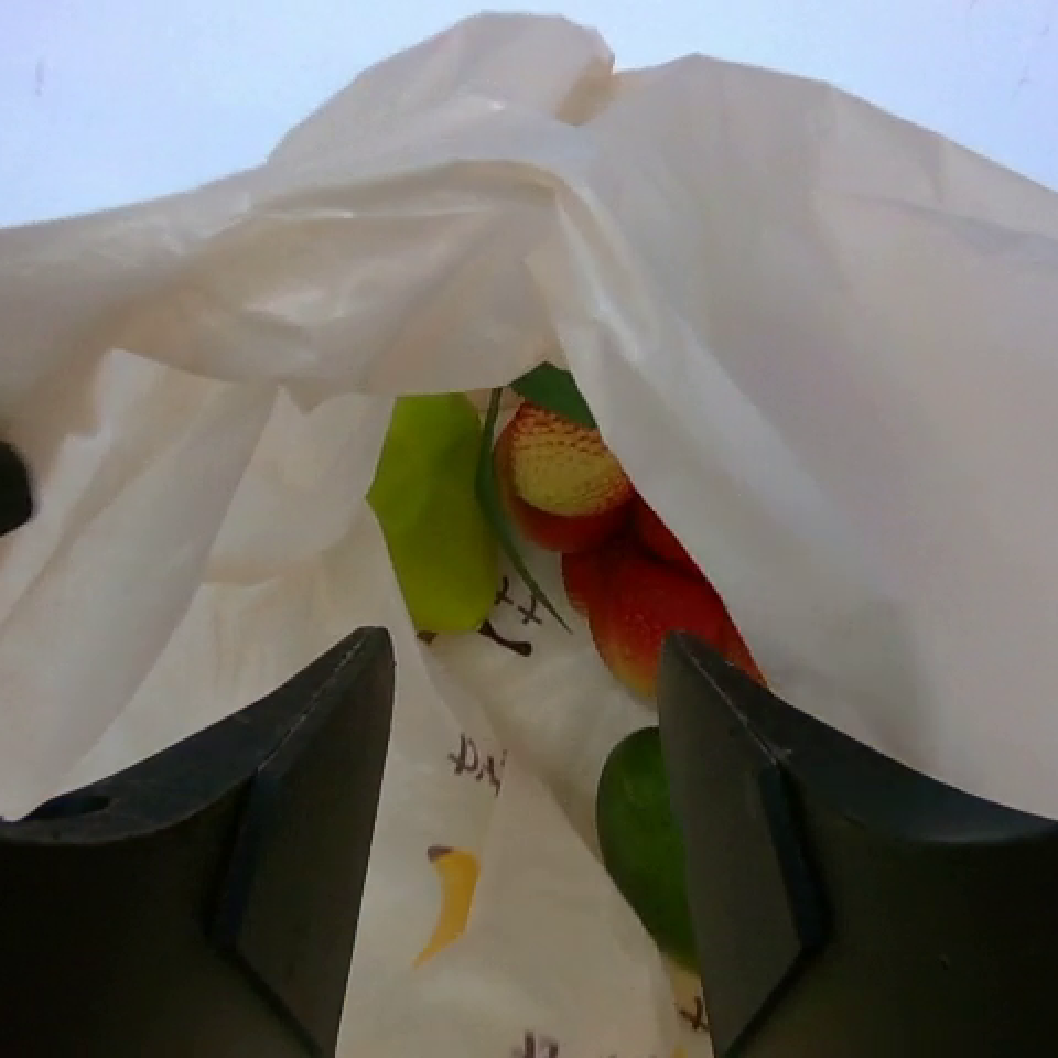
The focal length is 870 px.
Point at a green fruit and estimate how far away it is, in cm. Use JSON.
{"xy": [640, 836], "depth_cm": 23.8}
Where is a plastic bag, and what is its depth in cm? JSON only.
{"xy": [913, 395], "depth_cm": 28.9}
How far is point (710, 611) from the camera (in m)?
0.216
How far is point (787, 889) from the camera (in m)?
0.073
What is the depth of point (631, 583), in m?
0.226
